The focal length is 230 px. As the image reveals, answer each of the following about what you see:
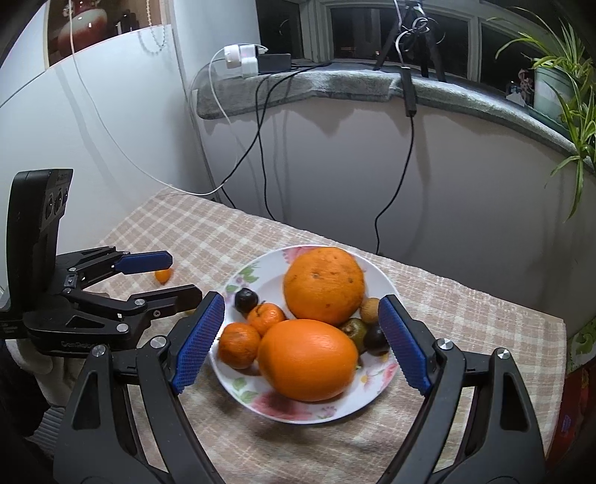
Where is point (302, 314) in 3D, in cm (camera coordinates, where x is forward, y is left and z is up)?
(18.1, -0.2, -6.5)

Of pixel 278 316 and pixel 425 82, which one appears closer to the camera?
pixel 278 316

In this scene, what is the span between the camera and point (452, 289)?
0.724 ft

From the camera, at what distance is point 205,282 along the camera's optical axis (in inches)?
10.47

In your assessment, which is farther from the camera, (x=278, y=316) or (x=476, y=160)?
(x=476, y=160)

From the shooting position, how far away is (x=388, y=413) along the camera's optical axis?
141mm

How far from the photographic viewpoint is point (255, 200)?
1.859 ft

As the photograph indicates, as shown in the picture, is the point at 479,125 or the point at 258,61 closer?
the point at 479,125

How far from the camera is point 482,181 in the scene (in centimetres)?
25.7

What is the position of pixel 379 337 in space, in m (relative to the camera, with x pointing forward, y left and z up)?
(0.159, -0.063, -0.080)

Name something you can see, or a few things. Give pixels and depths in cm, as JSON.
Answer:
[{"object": "white floral plate", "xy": [376, 281], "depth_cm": 21.1}]

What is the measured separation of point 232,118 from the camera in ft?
1.402

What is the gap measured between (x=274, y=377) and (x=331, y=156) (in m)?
0.346

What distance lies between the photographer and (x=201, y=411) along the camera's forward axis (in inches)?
5.94

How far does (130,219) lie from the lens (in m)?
0.388

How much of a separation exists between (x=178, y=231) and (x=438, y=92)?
437 mm

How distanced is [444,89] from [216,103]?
425 mm

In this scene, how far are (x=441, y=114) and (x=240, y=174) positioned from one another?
44.8cm
